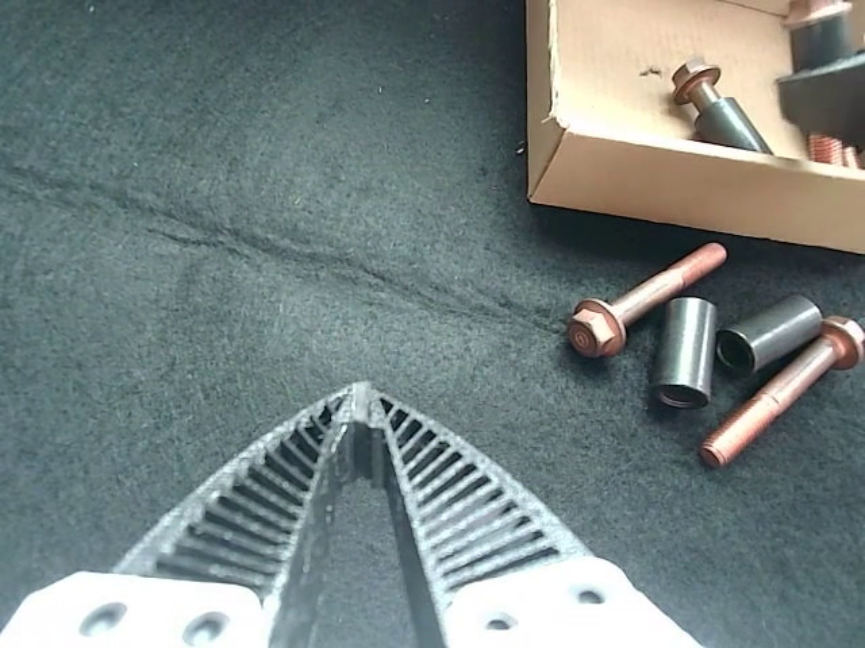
Estimate the physical length of the empty sleeve from the picture. Report lengths in millimeters. Spell it out.
Forty millimetres.
Depth reading at the empty sleeve? Report lengths in millimeters. Spell it out.
Two hundred nine millimetres.
How far is the loose bolt from where the picture was taken? Report lengths in millimeters. Spell it out.
Two hundred nineteen millimetres.
